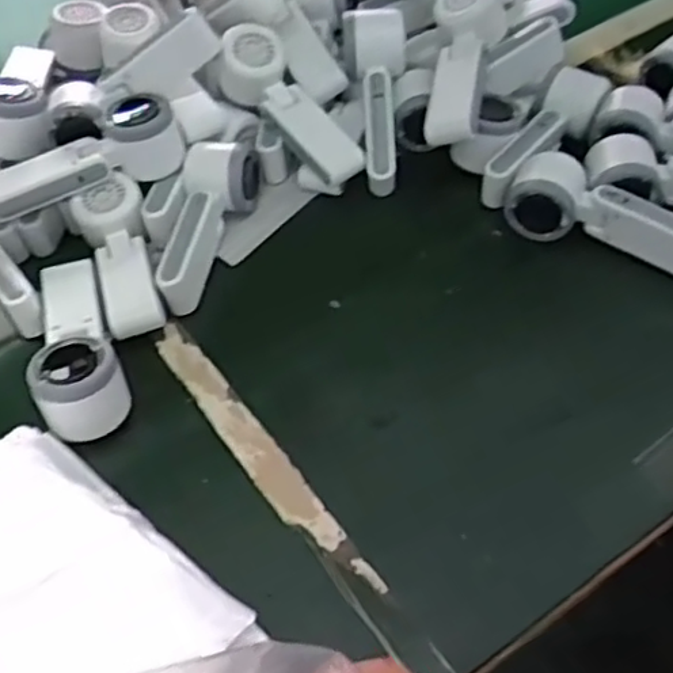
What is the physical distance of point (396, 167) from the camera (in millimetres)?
706

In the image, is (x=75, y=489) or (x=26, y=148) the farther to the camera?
(x=26, y=148)

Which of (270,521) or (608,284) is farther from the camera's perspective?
(608,284)

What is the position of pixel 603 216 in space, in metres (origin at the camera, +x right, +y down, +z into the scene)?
(0.218, -0.098, 0.664)

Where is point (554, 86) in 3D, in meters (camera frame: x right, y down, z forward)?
(0.202, -0.232, 0.755)

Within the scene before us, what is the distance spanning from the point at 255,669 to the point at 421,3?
0.62m

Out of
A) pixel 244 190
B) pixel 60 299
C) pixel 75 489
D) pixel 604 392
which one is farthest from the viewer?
pixel 604 392

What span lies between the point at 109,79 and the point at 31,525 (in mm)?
390

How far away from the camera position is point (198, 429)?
58.5 centimetres

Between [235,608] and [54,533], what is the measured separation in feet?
0.39

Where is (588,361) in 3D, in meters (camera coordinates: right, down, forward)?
(0.261, 0.026, 0.838)

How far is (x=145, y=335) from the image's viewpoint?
0.63 meters

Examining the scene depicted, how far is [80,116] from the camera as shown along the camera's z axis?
68.9 centimetres

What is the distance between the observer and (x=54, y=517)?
1.627 feet

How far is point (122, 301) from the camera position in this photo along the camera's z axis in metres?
0.62

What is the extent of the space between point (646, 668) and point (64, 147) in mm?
1326

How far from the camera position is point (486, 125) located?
27.17 inches

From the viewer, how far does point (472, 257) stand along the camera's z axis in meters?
0.72

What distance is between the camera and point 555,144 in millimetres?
712

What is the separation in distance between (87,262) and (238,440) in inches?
7.97

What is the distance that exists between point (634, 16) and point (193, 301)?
0.59 m

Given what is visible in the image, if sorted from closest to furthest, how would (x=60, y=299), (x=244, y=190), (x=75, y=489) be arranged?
1. (x=75, y=489)
2. (x=60, y=299)
3. (x=244, y=190)

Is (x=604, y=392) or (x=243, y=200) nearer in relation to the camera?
(x=243, y=200)
